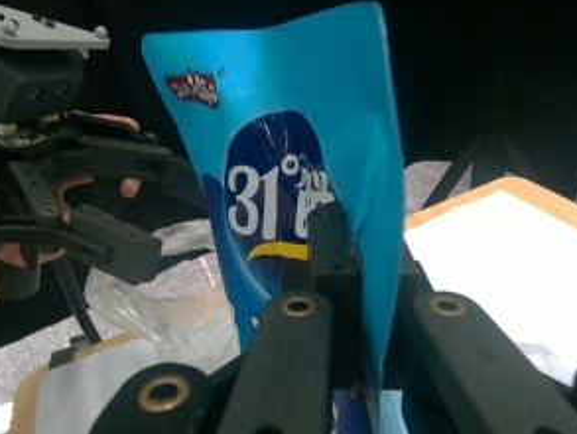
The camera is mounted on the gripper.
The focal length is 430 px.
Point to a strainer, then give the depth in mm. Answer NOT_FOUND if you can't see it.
NOT_FOUND
distance from camera to the point at (x=73, y=227)?
179 millimeters
Under 700 millimeters from the camera, the point at (x=503, y=152)? (yes/no)
no
Give the pixel coordinates of a blue snack pouch. Answer NOT_FOUND if you can't see it.
(x=308, y=174)
